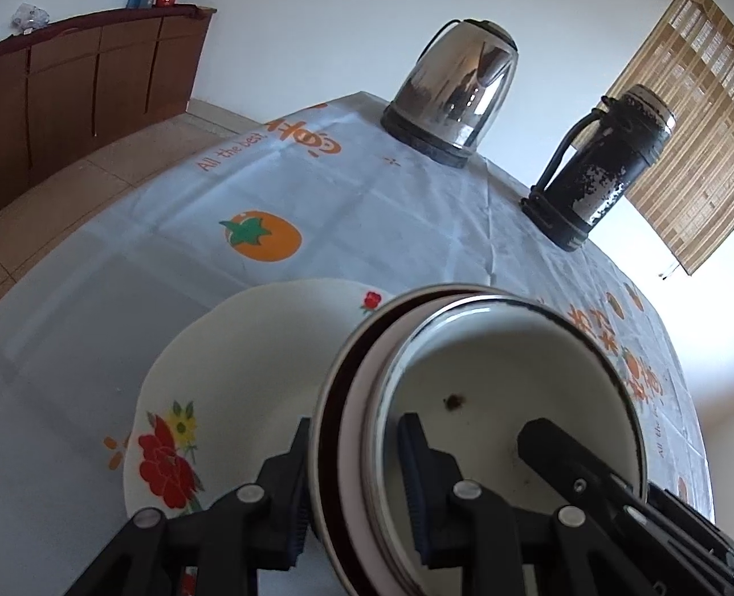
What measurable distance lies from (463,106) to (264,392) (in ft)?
1.623

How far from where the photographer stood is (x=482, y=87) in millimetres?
427

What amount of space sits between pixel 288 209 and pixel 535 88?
5.605ft

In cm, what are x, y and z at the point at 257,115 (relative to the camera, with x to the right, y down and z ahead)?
(-66.5, -115.4, 188.7)

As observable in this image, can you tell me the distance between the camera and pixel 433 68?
0.429m

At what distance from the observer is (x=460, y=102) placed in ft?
1.475

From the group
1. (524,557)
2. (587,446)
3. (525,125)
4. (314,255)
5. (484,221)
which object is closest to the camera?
(524,557)

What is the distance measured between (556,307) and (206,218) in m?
0.368

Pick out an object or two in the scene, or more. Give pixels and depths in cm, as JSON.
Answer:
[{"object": "worn black thermos", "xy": [598, 166], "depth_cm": 42.9}, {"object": "steel electric kettle", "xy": [455, 92], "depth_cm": 43.9}]

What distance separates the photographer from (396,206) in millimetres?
338

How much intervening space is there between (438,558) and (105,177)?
190.4 cm

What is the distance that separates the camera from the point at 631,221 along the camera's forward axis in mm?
1519

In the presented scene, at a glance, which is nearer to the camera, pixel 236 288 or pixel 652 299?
pixel 236 288

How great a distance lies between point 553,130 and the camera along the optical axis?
1434 millimetres

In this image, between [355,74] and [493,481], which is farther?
[355,74]

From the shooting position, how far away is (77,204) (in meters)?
1.120

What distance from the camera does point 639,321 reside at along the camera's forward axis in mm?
549

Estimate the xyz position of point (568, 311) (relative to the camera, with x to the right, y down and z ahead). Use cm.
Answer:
(24.6, 1.0, 37.6)
